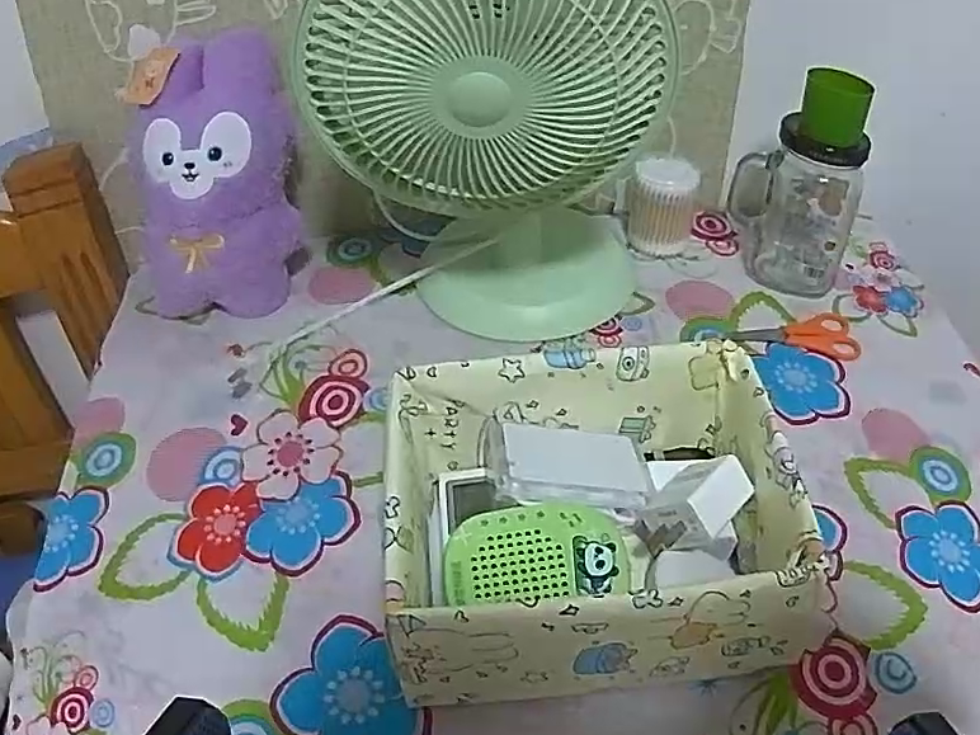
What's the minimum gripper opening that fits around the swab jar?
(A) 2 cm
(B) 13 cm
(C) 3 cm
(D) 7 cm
D
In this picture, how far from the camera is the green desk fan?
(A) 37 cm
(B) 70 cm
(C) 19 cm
A
